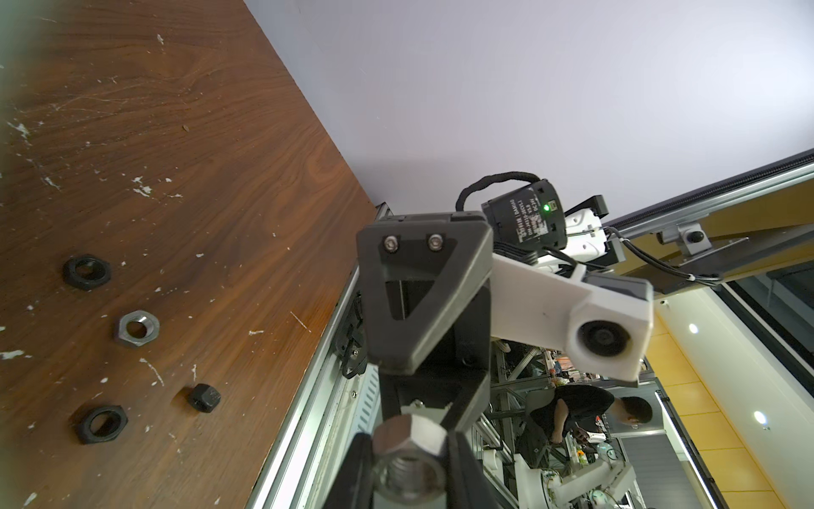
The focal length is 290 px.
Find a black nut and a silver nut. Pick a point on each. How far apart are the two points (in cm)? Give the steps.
Black nut: pixel (86, 271), depth ≈ 20.6 cm
Silver nut: pixel (140, 317), depth ≈ 21.8 cm
Difference in the image plane ≈ 4.3 cm
Depth difference = 21.8 − 20.6 = 1.2 cm
Distance = √(difference in the image plane² + depth difference²) = √(4.3² + 1.2²) = 4.5 cm
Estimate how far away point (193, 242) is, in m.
0.280
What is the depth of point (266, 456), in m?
0.279
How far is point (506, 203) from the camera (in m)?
0.222
